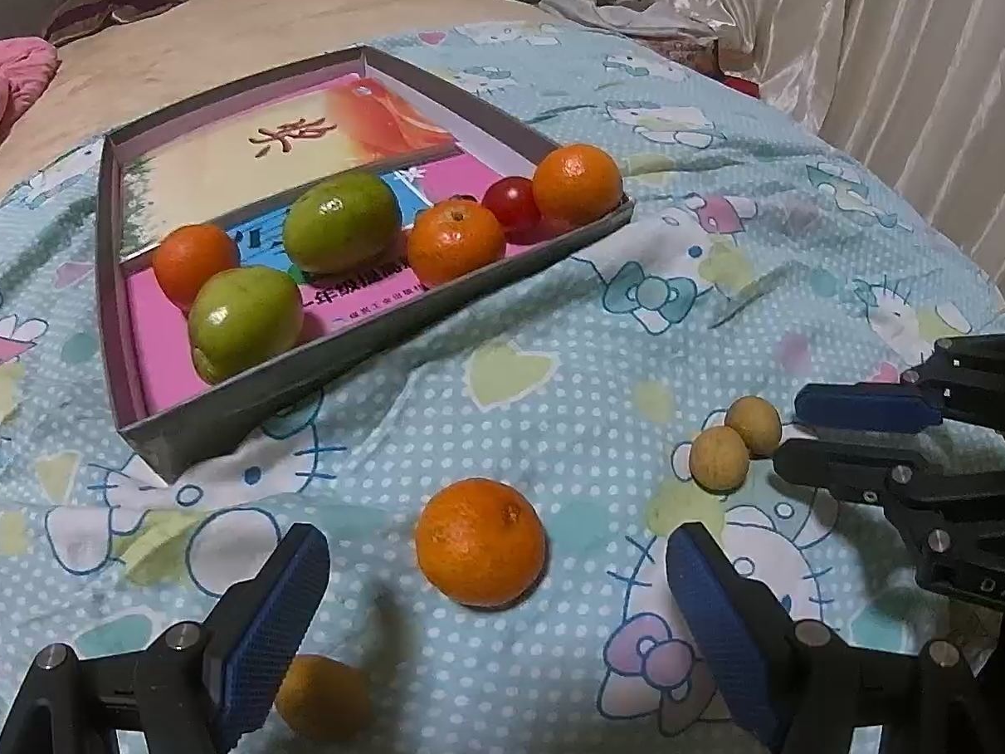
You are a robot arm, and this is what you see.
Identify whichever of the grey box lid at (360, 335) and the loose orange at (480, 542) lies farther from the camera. grey box lid
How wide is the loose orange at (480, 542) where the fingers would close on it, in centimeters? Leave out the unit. 3.9
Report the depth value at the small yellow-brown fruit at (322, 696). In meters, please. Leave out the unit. 0.109
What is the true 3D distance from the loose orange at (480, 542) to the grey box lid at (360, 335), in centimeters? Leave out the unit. 7.7
